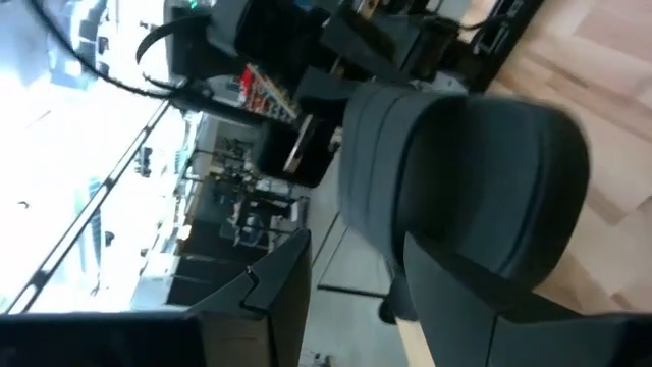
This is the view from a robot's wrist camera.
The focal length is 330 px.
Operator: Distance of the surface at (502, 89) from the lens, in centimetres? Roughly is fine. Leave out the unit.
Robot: 48
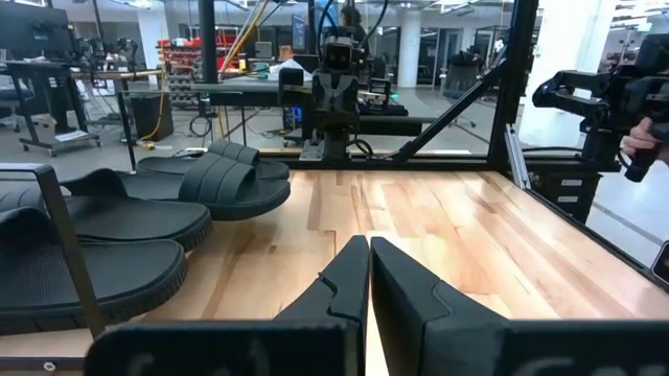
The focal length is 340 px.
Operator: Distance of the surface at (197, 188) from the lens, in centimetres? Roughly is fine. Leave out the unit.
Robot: 50
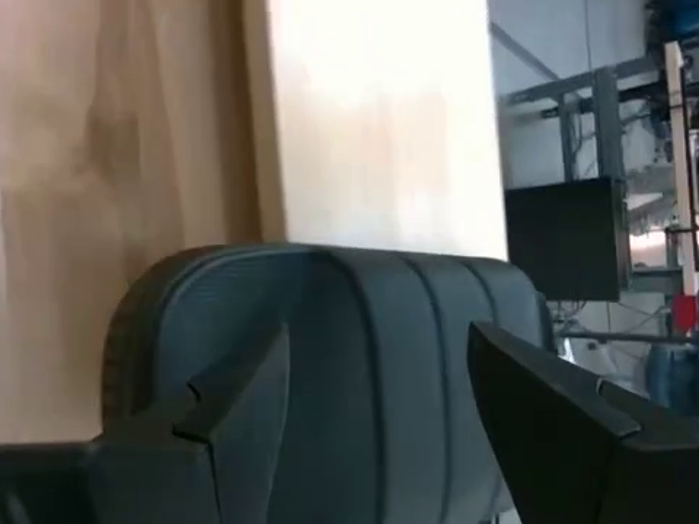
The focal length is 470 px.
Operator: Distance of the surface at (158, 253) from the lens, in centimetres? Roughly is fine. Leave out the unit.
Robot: 17
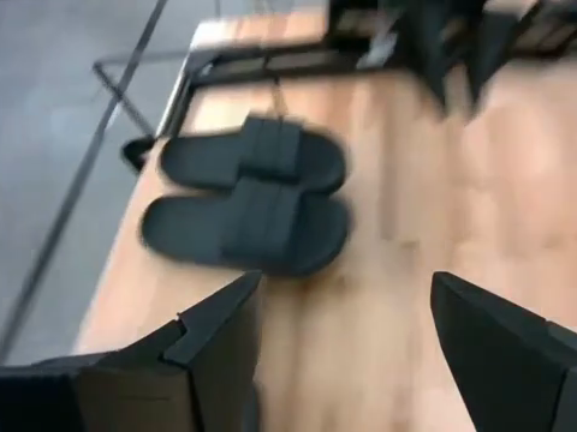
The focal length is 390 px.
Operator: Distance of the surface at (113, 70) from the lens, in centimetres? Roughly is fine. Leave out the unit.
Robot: 229
